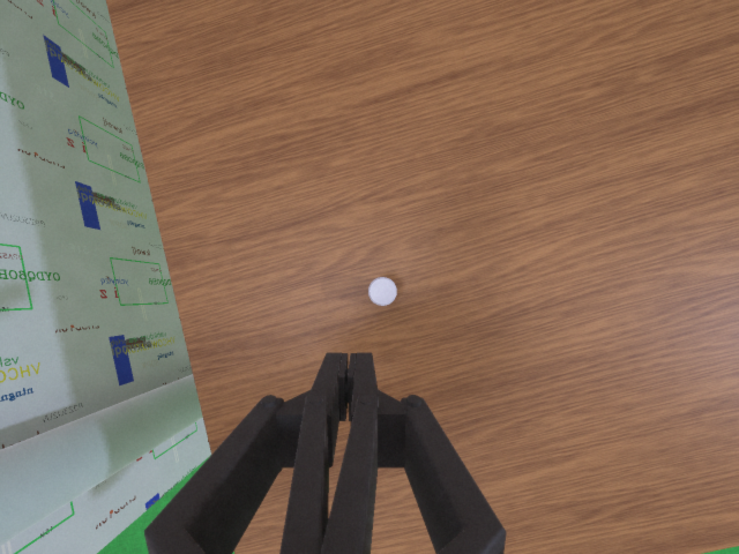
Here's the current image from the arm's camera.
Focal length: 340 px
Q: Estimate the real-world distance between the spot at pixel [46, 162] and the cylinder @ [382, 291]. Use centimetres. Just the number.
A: 69.4
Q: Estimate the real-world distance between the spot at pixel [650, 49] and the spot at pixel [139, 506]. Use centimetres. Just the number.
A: 89.0
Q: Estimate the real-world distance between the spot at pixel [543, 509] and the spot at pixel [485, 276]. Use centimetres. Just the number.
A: 17.8
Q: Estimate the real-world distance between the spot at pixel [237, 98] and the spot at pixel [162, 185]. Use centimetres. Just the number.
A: 9.7
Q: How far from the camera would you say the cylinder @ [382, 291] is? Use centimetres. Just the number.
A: 24.4
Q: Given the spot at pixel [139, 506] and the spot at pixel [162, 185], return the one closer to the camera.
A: spot at pixel [162, 185]
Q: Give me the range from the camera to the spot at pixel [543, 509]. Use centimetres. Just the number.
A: 25.5
